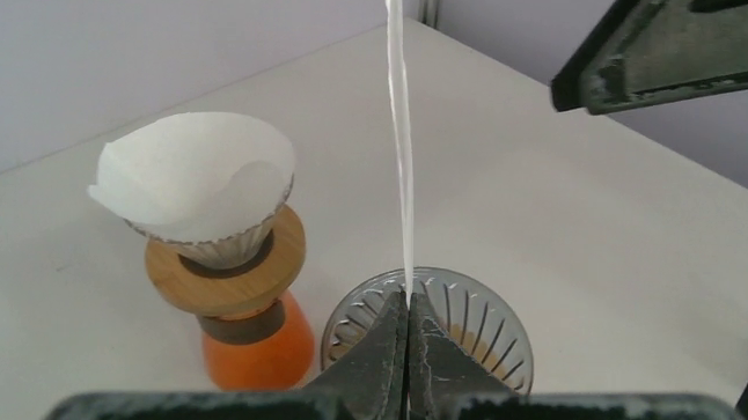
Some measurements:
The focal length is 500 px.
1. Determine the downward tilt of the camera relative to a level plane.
44 deg
